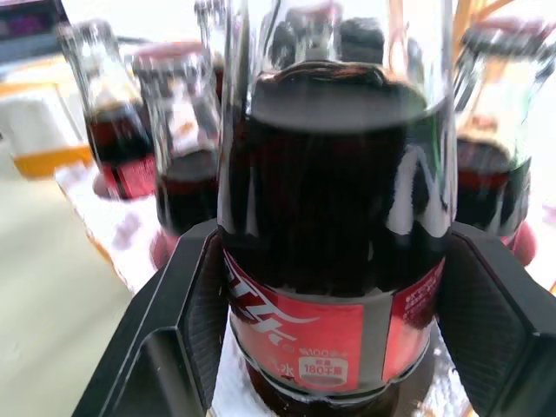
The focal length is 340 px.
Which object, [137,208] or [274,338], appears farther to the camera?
[137,208]

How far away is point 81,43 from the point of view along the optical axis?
0.180 meters

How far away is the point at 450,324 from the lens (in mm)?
77

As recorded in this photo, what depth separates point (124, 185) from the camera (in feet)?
0.685

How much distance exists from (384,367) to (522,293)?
3.1cm

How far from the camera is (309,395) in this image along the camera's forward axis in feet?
0.251

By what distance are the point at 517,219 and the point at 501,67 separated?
0.181ft

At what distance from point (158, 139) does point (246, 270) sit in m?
0.090

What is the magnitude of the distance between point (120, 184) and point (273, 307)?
174 millimetres

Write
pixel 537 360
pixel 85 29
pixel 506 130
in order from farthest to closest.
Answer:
pixel 85 29, pixel 506 130, pixel 537 360

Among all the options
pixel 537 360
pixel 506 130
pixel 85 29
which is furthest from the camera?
pixel 85 29

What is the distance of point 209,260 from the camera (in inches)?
2.85

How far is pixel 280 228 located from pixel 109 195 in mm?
176

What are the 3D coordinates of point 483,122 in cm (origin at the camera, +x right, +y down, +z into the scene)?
(7.2, -3.0, 11.7)

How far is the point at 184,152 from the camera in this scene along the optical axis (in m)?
0.137

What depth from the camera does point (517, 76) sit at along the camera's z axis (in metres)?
0.110

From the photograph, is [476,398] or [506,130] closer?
[476,398]

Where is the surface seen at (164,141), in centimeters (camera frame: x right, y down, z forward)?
(-4.4, -2.7, 13.6)

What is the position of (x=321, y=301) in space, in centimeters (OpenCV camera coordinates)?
(0.8, 1.7, 6.2)

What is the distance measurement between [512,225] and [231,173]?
115 millimetres

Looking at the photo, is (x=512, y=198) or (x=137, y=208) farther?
(x=137, y=208)

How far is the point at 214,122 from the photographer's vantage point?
0.447ft

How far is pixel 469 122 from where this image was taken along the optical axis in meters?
0.119
